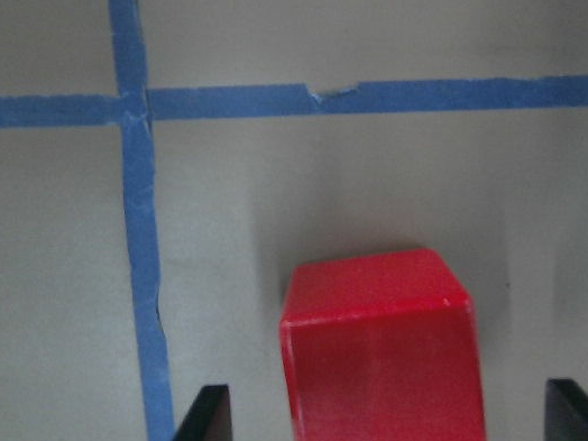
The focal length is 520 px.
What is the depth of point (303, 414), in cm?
12.8
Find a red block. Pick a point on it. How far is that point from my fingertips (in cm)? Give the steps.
Where the fingertips would meet: at (384, 393), depth: about 16.0 cm
Red block: at (379, 348), depth: about 12.6 cm
Forward = object depth - fingertip depth = 12.6 - 16.0 = -3.4 cm
Right of the fingertips: about -0.4 cm
Down from the fingertips: about -2.3 cm
Distance = sqrt(forward^2 + right^2 + down^2) = sqrt((-3.4)^2 + (-0.4)^2 + (-2.3)^2) = 4.1 cm
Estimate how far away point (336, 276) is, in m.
0.16
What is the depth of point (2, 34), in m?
0.16
